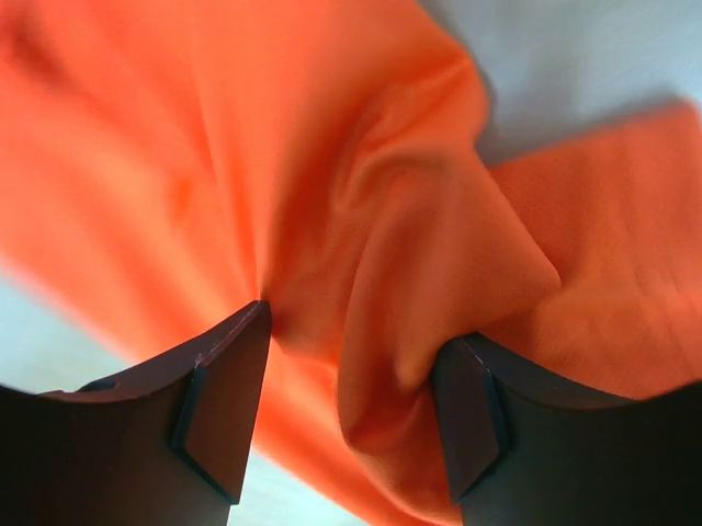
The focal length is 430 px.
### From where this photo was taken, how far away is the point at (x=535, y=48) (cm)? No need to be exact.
11cm

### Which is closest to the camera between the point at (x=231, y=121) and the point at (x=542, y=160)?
the point at (x=542, y=160)

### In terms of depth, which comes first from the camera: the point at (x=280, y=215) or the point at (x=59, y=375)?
the point at (x=280, y=215)

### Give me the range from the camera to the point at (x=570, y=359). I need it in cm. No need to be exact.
12cm

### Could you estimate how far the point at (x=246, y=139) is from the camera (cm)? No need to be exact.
14cm

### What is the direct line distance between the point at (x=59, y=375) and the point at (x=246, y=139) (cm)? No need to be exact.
24cm

